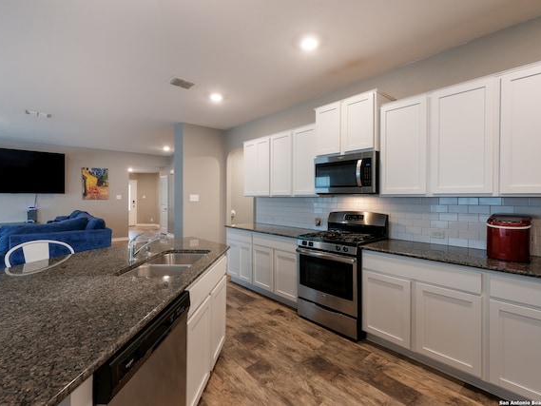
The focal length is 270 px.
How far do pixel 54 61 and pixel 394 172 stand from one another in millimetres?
3299

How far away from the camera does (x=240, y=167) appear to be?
17.7 feet

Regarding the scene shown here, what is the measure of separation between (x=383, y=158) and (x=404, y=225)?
72 centimetres

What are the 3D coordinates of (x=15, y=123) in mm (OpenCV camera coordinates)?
(-4424, -1389, 4783)

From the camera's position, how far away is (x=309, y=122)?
3.62 m

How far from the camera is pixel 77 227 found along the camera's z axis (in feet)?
14.2

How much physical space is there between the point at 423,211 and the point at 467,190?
540 millimetres

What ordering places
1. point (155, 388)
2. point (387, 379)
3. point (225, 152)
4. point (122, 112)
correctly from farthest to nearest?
point (225, 152) > point (122, 112) > point (387, 379) > point (155, 388)

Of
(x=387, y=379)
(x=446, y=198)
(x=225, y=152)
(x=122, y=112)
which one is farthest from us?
(x=225, y=152)

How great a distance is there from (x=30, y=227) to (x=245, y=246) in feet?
9.88

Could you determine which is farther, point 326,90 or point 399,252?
point 326,90

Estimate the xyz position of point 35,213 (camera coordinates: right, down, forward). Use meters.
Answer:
(-5.68, 0.25, 6.65)

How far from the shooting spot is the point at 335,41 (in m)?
2.21

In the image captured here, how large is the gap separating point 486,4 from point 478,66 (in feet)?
1.70

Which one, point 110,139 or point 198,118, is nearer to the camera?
point 198,118

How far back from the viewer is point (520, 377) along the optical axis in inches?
62.9

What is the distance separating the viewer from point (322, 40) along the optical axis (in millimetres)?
2199

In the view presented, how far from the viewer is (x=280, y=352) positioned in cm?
231

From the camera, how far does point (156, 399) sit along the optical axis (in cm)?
108

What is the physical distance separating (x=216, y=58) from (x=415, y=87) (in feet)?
6.25

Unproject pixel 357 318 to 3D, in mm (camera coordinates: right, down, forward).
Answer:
(783, 1038, 2410)

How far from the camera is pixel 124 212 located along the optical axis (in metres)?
7.97

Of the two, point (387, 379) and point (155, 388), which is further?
point (387, 379)
